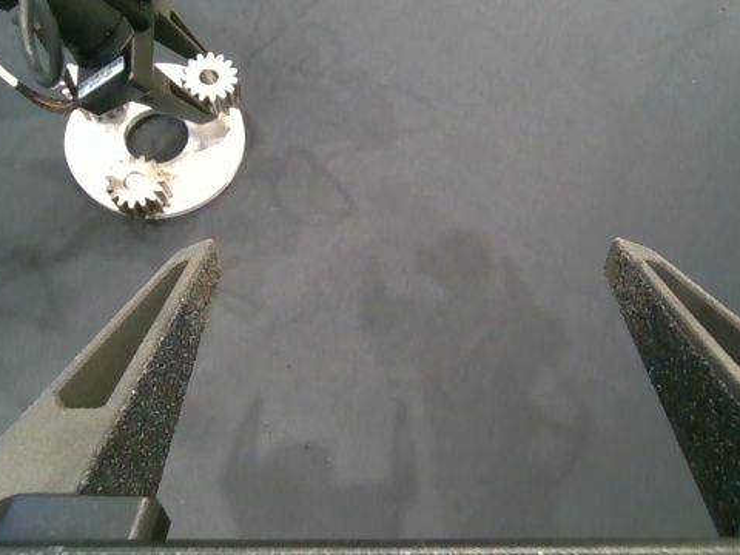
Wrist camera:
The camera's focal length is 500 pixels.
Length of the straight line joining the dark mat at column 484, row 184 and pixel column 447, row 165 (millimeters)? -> Estimated: 36 mm.
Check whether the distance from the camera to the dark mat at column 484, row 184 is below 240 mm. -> no
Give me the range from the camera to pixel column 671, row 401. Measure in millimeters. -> Somewhere near 98 mm.
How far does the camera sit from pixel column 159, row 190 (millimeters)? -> Its depth is about 374 mm.
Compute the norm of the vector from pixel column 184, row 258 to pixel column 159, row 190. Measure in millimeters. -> Roughly 293 mm in a straight line.
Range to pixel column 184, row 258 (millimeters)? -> That's 113 mm.
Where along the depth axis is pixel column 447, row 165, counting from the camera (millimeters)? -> Pixel column 447, row 165 sits about 431 mm away.
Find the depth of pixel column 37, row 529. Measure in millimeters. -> 61 mm.
